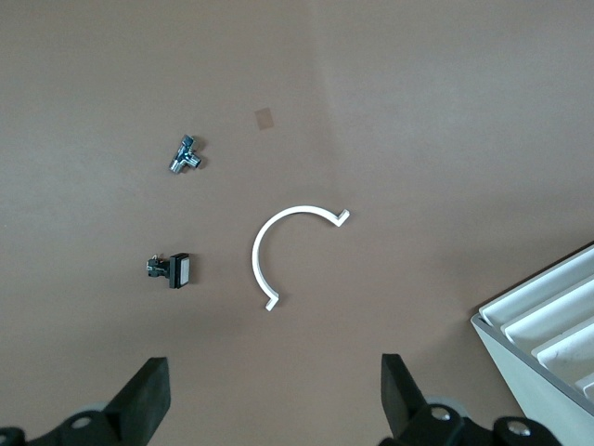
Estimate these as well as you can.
How far does the spot at <11, 195> lie from the point of view of this shot?
=> 56.1 cm
Let me know the depth of the spot at <467, 57>.
=> 54.4 cm
What's the distance to the spot at <162, 425> from the camera position?
=> 60.4 cm
What is the distance between the camera and the spot at <143, 250>?
=> 57.3 cm
Camera distance of the spot at <444, 127>?
=> 55.5 cm
how far apart the spot at <331, 252> and the spot at <208, 225>
=> 20.0 cm
